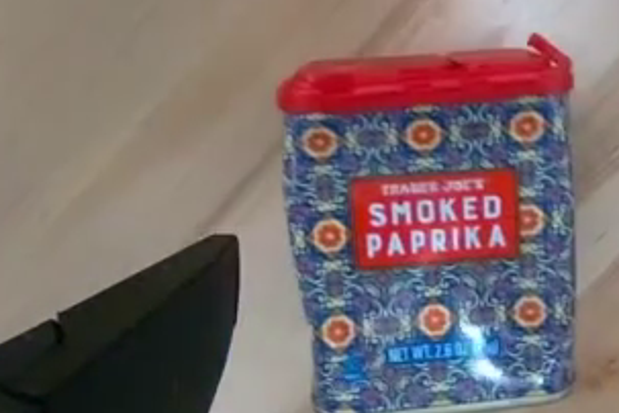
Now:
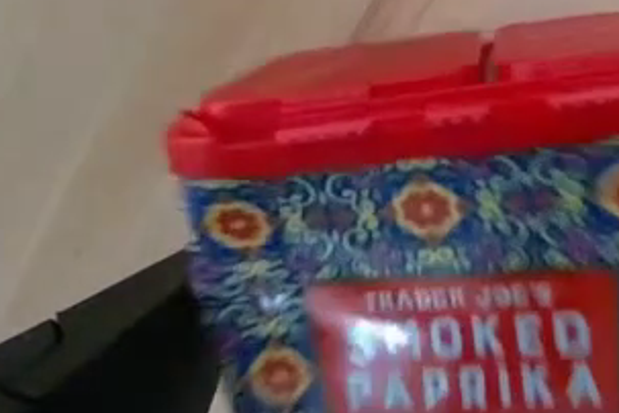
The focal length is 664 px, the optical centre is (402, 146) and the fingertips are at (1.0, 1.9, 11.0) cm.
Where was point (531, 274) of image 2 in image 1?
[472, 173]
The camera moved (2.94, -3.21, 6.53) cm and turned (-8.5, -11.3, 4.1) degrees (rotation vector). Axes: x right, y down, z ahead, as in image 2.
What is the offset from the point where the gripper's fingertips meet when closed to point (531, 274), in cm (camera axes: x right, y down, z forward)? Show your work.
Match in image 1: (472, 173)
Lens distortion: small
Without the rotation = (472, 173) rotated by (8.5, 11.3, -4.1) degrees = (608, 63)
Shift in y = 63 - 274 = -211 px
Pixels from centre = 63 - 146 = -83 px
Depth = (focal length * move down - pixels from centre * move ahead) / shift = (664 * (-3.21) - (-83) * 6.53) / (-211) = (-2131.44 - (-541.99)) / (-211) = -1589.45 / (-211) = 7.5 cm
Right of the camera = (x - centre x) * depth / focal length = (531 - 402) * 7.5 / 664 = 1.5 cm
Down from the camera = (y - centre y) * depth / focal length = (274 - 146) * 7.5 / 664 = 1.4 cm
Offset = (right, down, depth) - fingertips = (1.5, 1.4, 7.5) - (1.0, 1.9, 11.0) = (0.5, -0.5, -3.5) cm
Between the fingers? maybe
